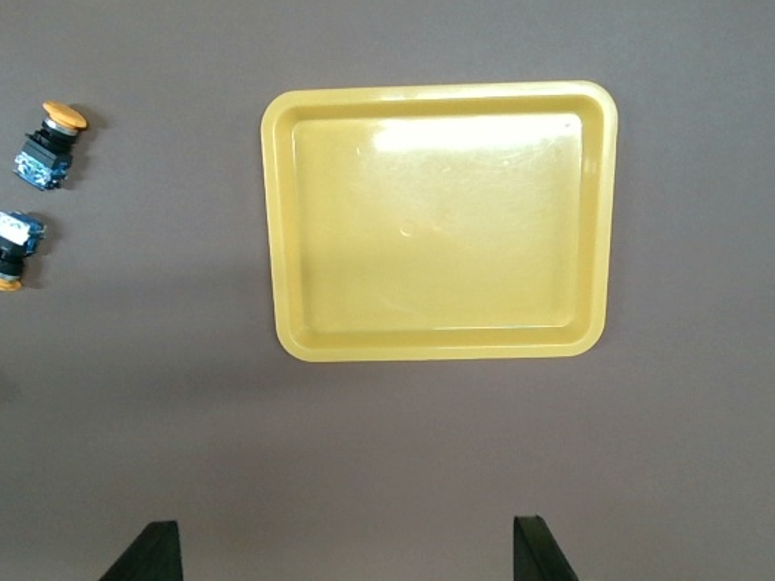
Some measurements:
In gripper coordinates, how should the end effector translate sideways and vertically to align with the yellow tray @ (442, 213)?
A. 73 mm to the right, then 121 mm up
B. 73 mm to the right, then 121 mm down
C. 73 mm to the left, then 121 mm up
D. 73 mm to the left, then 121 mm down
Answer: A.
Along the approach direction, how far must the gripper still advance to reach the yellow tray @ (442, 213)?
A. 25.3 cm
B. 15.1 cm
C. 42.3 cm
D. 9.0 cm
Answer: C.
